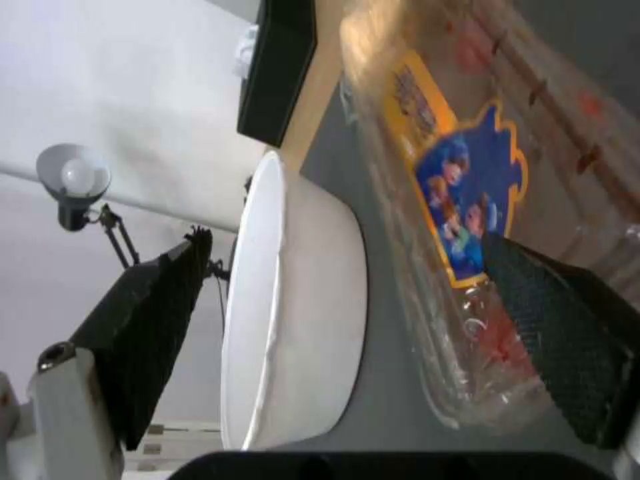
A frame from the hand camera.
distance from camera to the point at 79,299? 33.7 in.
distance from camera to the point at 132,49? 26.9 in.
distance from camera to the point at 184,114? 31.2 in.
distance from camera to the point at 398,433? 9.9 in.
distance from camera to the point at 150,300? 3.5 in.
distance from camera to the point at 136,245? 37.8 in.
